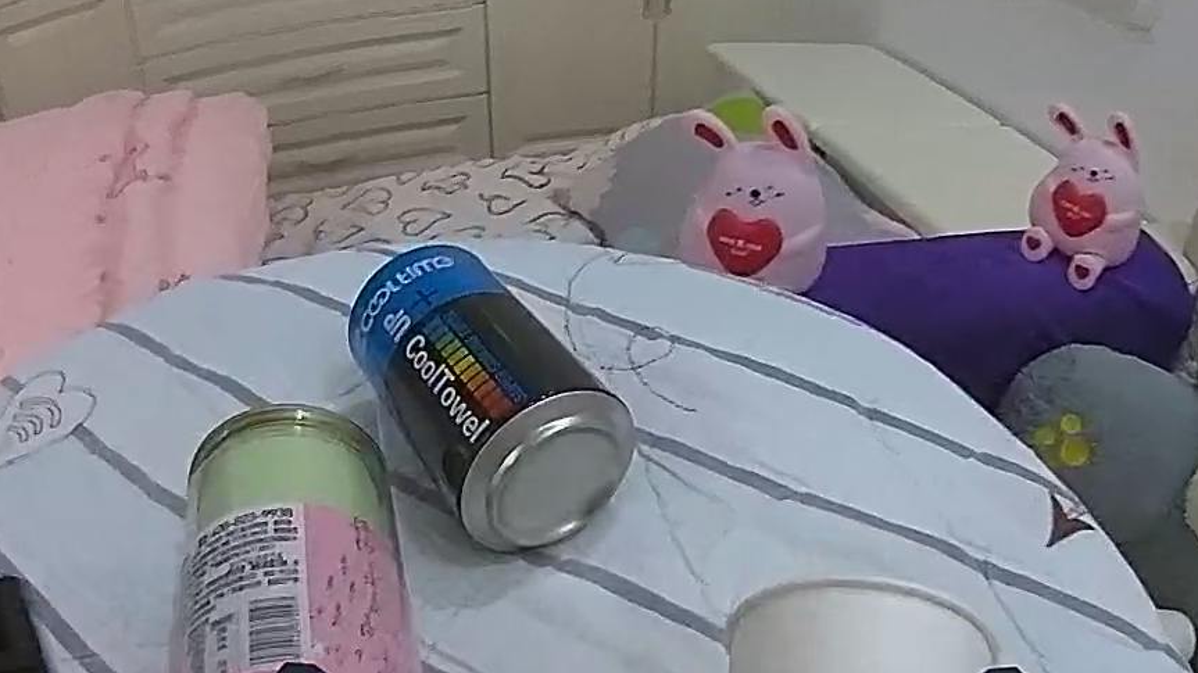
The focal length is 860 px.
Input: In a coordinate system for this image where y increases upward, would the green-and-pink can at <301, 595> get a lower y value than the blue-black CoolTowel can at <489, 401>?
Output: yes
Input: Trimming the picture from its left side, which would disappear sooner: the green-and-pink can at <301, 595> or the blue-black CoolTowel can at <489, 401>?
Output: the green-and-pink can
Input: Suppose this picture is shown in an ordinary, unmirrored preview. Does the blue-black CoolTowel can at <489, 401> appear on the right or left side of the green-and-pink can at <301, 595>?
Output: right
